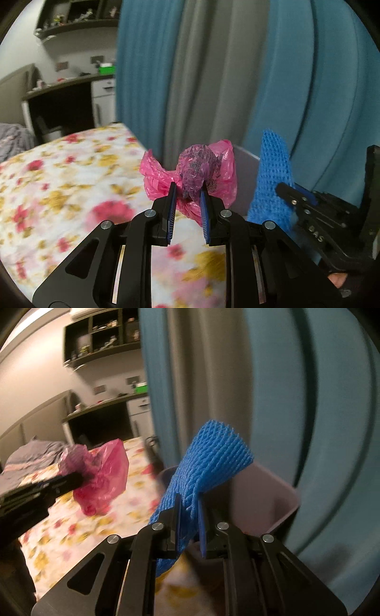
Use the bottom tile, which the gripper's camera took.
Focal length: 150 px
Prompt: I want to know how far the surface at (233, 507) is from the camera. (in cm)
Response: 46.0 centimetres

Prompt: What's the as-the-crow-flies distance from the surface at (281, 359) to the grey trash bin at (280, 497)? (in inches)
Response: 11.0 inches

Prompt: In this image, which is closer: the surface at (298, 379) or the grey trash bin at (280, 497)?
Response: The surface at (298, 379)

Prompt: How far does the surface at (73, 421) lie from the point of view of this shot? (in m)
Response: 1.161 metres

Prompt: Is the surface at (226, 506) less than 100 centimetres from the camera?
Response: Yep

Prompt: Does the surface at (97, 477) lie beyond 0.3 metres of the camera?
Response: Nope

